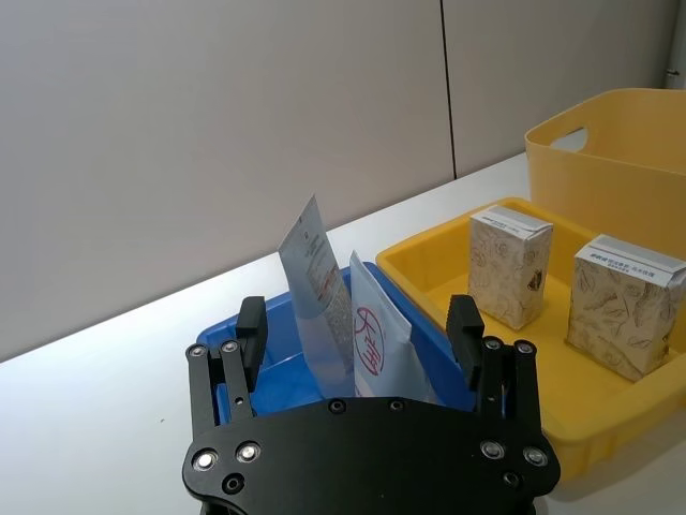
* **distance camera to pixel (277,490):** 99 mm
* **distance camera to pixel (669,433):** 291 mm
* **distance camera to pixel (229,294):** 506 mm
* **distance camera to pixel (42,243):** 441 mm
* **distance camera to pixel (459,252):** 441 mm
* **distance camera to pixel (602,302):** 295 mm
